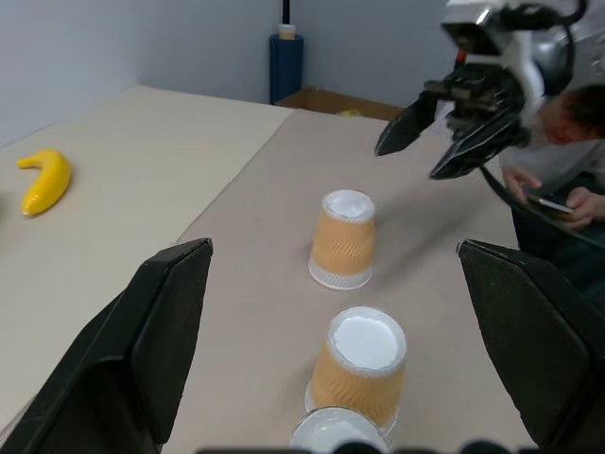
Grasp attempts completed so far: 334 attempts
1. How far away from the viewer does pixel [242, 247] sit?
42.7 cm
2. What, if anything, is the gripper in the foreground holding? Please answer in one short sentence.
The gripper is not holding anything.
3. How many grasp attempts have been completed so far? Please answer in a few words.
334 attempts
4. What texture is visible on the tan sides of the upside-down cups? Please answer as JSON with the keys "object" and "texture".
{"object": "cups", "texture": "ribbed"}
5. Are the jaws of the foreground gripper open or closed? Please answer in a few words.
They are open.
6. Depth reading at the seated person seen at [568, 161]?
91.5 cm
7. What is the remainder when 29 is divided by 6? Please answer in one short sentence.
The remainder is 5.
